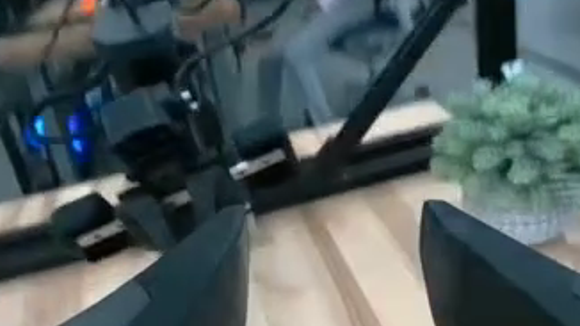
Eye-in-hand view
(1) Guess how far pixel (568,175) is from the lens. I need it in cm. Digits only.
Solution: 49.6
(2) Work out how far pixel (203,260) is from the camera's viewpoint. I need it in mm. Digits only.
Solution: 81
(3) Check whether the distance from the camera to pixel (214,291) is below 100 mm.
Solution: yes
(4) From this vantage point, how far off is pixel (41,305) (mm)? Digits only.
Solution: 587
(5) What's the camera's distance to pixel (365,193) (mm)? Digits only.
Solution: 688
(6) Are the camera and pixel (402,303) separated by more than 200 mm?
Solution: yes
